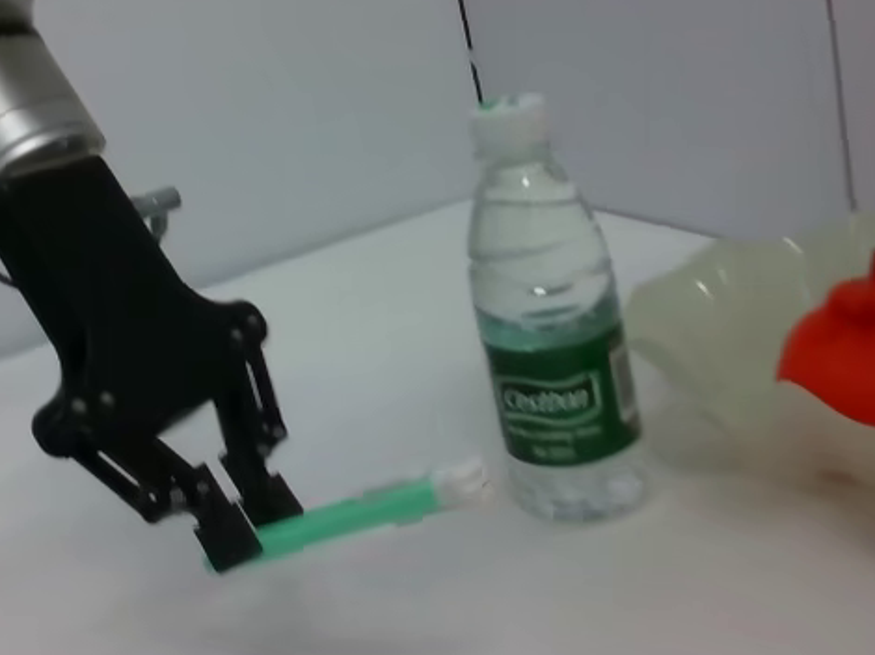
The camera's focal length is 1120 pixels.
Input: In this image, is the bottle narrower than 110 mm? Return a boolean.
Output: True
Input: The bottle length? [mm] Roughly is fine.
Output: About 180 mm
